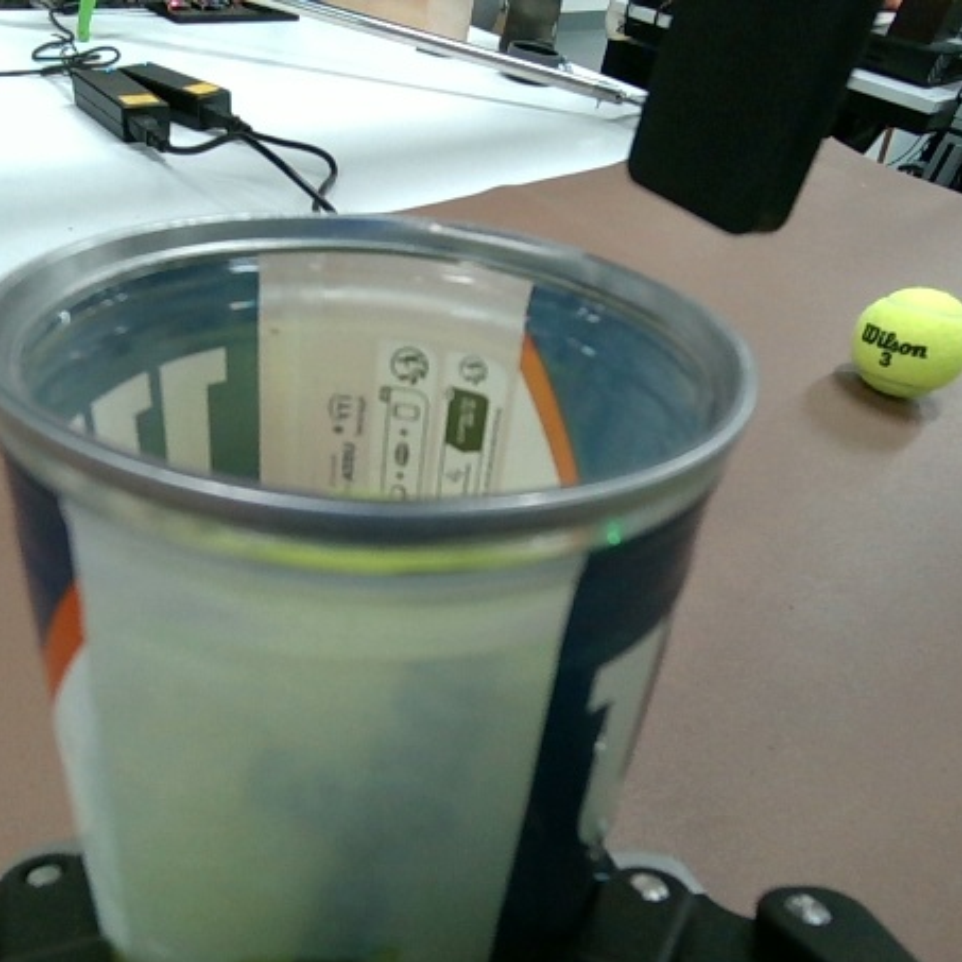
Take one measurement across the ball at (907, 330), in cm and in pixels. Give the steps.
Actual size ≈ 6.3 cm
Edge pixels: (890, 296), (936, 387)
Size in the image = √((936 − 890)² + (387 − 296)²) = 102 px
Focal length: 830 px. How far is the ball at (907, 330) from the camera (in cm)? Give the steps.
Distance from the camera = focal length × actual size ÷ size in the image = 830 × 6.3 ÷ 102 = 51.3 cm
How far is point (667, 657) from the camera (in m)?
0.333
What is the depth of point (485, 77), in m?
1.022
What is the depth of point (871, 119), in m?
1.461
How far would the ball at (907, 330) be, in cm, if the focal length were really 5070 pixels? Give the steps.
Distance from the camera = focal length × actual size ÷ size in the image = 5070 × 6.3 ÷ 102 = 313.1 cm
